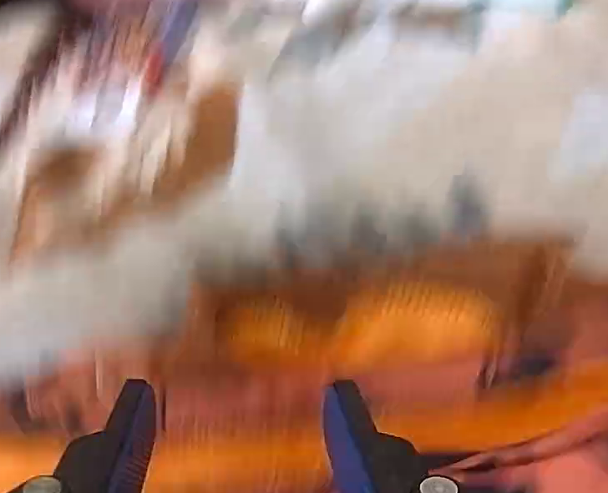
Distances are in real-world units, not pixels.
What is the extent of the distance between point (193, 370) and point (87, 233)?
0.357 ft

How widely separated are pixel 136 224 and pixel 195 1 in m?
0.173

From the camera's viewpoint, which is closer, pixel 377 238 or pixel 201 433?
pixel 201 433

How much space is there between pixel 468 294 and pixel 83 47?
29.5 cm

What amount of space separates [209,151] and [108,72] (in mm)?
108

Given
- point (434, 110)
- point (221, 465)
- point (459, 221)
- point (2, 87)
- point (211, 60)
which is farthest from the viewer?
point (2, 87)

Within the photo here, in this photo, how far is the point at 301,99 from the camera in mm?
243

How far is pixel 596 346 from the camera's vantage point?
146 millimetres

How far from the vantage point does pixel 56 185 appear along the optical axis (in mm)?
260

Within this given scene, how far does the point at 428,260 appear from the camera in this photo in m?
0.176

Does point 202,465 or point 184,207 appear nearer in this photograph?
point 202,465

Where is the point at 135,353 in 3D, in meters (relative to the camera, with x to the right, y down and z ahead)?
(-0.063, 0.041, 0.184)

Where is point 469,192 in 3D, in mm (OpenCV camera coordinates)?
(67, -22, 197)

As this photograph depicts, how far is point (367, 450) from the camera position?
0.089 metres

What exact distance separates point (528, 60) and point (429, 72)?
0.050 metres

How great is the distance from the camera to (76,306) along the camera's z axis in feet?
0.720

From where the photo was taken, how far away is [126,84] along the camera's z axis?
0.914 feet

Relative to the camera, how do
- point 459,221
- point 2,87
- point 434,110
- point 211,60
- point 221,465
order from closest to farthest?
point 221,465
point 459,221
point 434,110
point 211,60
point 2,87

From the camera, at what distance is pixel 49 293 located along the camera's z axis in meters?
0.227

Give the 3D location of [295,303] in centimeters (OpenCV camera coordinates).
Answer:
(-0.3, 1.9, 17.4)

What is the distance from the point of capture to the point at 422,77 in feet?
0.762

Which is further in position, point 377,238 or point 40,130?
point 40,130

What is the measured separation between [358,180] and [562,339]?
0.104m
